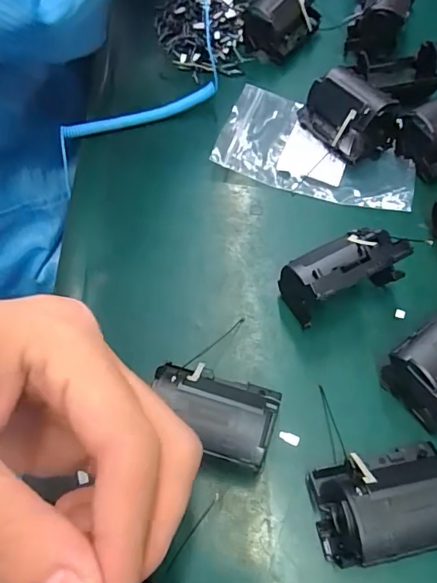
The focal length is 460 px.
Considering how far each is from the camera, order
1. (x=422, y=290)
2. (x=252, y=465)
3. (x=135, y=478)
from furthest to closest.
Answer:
(x=422, y=290)
(x=252, y=465)
(x=135, y=478)

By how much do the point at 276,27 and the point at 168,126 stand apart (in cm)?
14.0

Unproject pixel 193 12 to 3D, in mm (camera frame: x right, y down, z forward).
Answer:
(-22, -264, 463)

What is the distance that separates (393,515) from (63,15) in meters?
0.338

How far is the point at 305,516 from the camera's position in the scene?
0.233 meters

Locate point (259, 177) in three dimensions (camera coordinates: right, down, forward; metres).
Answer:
(0.033, -0.086, 0.360)

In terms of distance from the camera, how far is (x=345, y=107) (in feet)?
1.170

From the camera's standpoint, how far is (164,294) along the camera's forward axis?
30.9 cm

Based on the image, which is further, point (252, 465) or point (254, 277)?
point (254, 277)

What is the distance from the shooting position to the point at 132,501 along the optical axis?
116 millimetres

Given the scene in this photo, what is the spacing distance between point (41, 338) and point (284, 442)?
0.166 meters

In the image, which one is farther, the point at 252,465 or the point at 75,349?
the point at 252,465

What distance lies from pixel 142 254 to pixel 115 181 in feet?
0.253

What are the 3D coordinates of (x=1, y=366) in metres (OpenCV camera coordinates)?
(-0.059, 0.021, 0.129)

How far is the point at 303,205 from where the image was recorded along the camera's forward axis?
34.9 cm

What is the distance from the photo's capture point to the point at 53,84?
0.432 meters

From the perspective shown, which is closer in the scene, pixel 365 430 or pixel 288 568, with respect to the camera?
pixel 288 568

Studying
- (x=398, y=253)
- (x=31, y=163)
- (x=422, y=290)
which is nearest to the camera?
(x=398, y=253)

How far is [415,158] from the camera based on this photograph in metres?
0.355

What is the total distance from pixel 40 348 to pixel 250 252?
0.212m

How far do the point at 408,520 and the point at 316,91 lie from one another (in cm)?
31.4

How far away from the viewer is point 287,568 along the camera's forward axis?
22.0 centimetres

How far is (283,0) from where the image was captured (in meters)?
0.424
